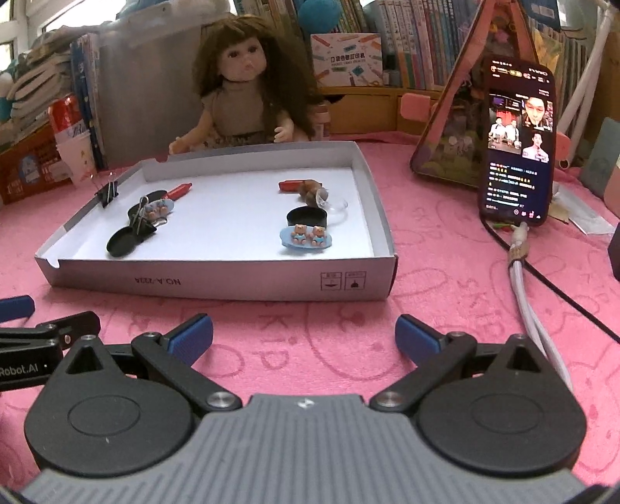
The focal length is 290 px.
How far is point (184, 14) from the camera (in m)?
0.353
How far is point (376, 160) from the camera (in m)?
0.381
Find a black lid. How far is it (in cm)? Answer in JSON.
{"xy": [307, 215], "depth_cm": 24.5}
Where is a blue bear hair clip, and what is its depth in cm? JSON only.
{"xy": [305, 236], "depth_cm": 21.9}
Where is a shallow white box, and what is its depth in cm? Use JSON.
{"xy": [232, 280], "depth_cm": 17.1}
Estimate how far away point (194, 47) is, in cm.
38.6
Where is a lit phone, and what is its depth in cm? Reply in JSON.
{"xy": [517, 143], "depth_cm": 21.1}
